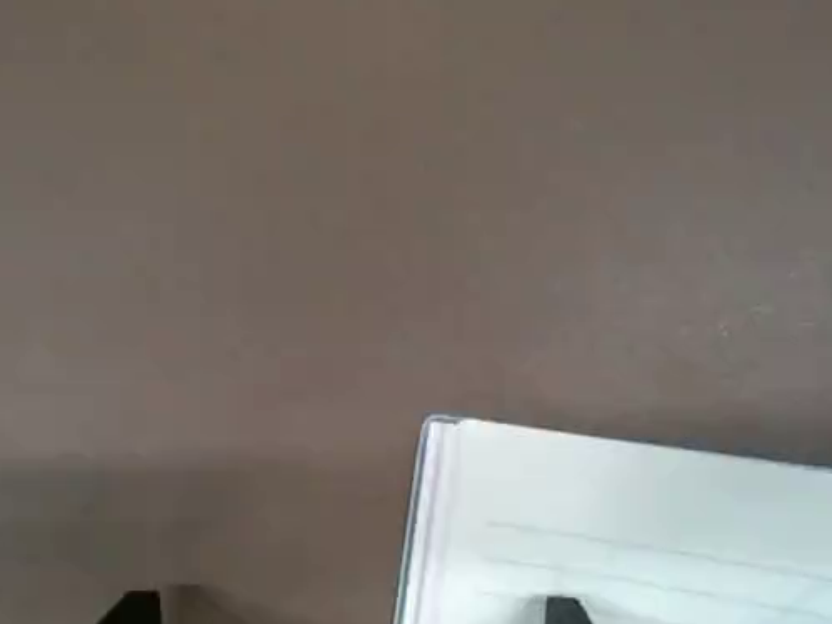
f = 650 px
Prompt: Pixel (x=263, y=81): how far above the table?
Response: 0.000 m

